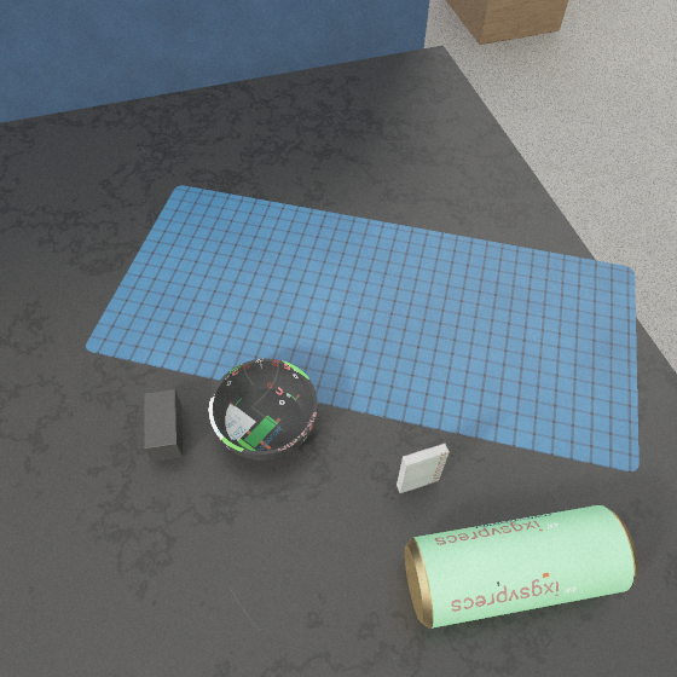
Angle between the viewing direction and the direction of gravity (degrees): 34
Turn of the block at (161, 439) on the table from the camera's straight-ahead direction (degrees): 10
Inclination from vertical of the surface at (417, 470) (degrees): 0
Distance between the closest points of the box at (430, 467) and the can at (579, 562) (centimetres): 4.0
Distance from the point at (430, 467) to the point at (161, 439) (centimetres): 19.0
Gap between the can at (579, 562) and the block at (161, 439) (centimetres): 17.3
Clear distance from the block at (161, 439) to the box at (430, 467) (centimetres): 15.8
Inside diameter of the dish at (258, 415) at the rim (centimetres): 7.4
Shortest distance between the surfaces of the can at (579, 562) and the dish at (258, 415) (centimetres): 10.1
